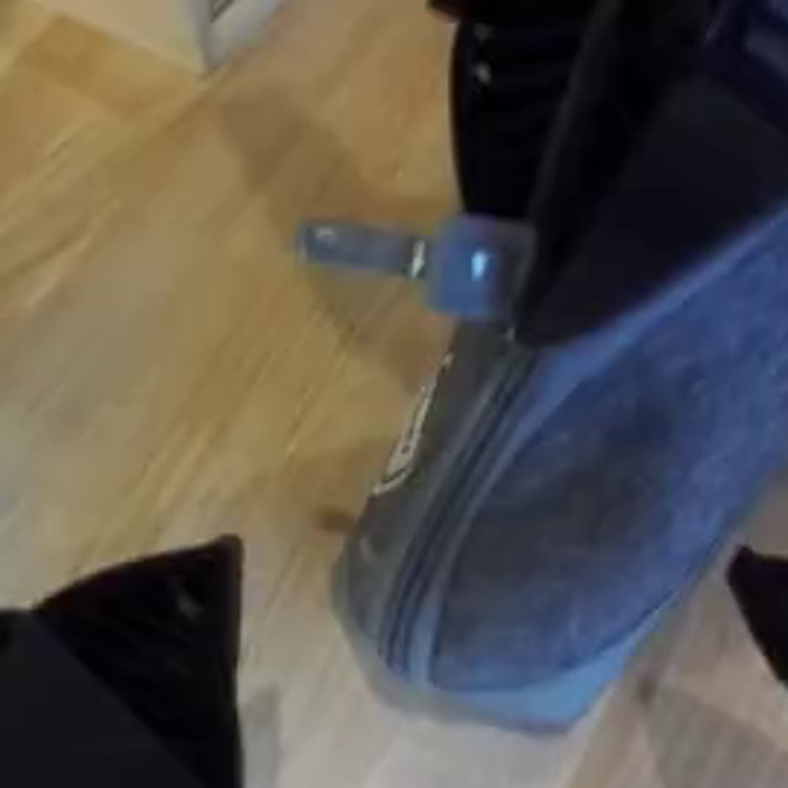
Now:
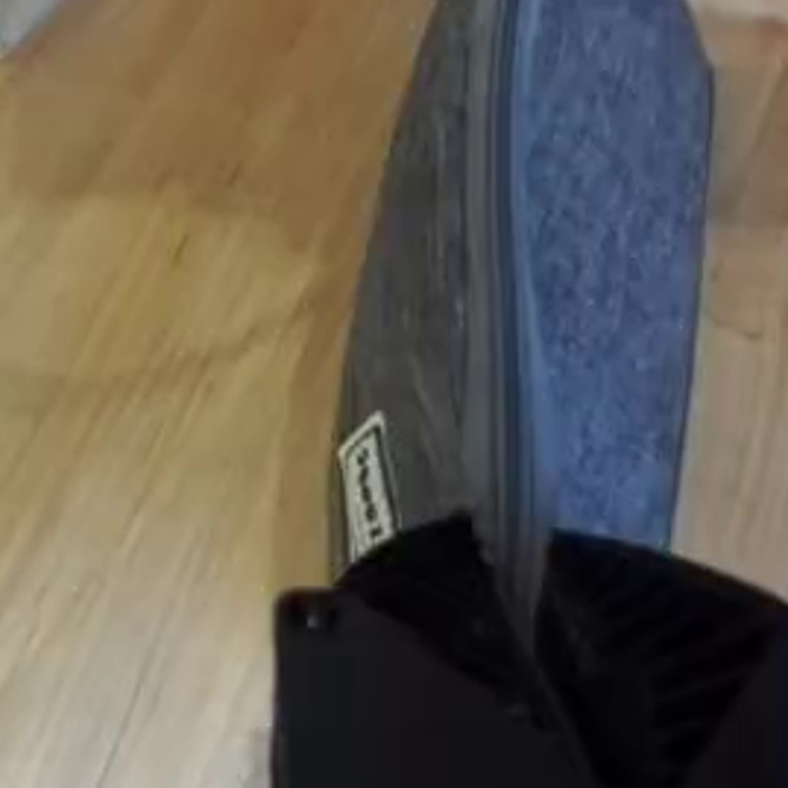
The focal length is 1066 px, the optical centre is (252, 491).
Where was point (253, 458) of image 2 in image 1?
[394, 396]
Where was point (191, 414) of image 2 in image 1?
[344, 359]
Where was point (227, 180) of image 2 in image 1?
[389, 171]
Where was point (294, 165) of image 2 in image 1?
[449, 159]
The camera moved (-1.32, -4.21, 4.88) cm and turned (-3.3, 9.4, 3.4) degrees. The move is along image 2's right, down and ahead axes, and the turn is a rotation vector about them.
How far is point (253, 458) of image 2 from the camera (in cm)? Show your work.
In image 1: (394, 396)
Lens distortion: small
Without the rotation = (394, 396) rotated by (3.3, -9.4, -3.4) degrees = (211, 332)
Shift in y = 332 - 458 = -126 px
Pixels from centre = 332 - 491 = -159 px
Depth = (focal length * move down - pixels from centre * move ahead) / shift = (1066 * (-4.21) - (-159) * 4.88) / (-126) = (-4487.86 - (-775.92)) / (-126) = -3711.94 / (-126) = 29.5 cm
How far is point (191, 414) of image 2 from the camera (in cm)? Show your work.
In image 1: (344, 359)
Lens distortion: small
Without the rotation = (344, 359) rotated by (3.3, -9.4, -3.4) degrees = (159, 296)
Shift in y = 296 - 414 = -118 px
Pixels from centre = 296 - 491 = -195 px
Depth = (focal length * move down - pixels from centre * move ahead) / shift = (1066 * (-4.21) - (-195) * 4.88) / (-118) = (-4487.86 - (-951.6)) / (-118) = -3536.26 / (-118) = 30.0 cm
